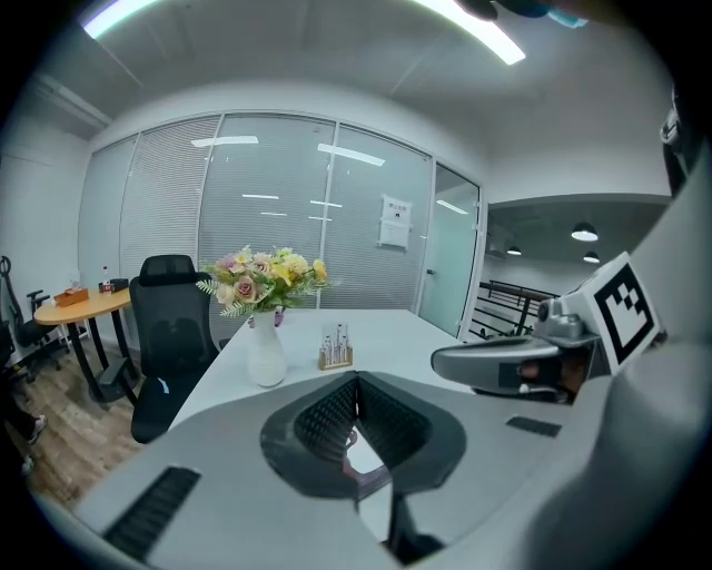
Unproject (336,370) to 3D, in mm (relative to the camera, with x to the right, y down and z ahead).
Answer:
(-57, 253, 472)

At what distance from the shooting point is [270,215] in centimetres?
126.3

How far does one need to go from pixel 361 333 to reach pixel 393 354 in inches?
7.96

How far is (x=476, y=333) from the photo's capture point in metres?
2.159

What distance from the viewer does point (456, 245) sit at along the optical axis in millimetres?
2185

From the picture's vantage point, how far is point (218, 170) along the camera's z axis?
105.4 cm

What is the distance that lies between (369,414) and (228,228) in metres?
1.642

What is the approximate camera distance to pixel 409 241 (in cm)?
166.3

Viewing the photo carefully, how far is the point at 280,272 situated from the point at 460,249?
8.181 ft

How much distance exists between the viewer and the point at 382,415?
3.04 inches

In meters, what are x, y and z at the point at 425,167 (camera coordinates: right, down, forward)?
(0.781, -1.325, 1.557)

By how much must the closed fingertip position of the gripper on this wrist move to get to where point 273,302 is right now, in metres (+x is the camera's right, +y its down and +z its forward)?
(-0.180, -0.020, 0.219)

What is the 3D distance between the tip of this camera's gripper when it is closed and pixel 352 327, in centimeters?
70.7

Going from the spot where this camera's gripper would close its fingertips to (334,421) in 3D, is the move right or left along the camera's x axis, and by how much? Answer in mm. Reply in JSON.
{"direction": "left", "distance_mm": 19}

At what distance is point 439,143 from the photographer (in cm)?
154.0

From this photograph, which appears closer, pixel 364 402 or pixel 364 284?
pixel 364 402

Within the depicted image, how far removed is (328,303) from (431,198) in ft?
5.152

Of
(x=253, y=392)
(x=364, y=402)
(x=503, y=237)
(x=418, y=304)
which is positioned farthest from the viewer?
(x=503, y=237)

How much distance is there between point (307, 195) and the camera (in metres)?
1.312

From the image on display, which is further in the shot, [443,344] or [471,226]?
[471,226]

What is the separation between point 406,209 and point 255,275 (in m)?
1.667

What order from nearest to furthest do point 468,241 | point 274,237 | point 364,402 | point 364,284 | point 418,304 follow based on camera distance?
1. point 364,402
2. point 274,237
3. point 364,284
4. point 418,304
5. point 468,241

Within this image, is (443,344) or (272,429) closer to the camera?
(272,429)

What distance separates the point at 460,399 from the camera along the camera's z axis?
2.21 inches

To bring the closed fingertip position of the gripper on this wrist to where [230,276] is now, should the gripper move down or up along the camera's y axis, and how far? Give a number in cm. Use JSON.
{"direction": "up", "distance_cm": 7.1}

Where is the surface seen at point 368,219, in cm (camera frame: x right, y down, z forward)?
(12.5, -62.0, 149.7)

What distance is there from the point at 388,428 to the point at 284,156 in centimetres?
177.0
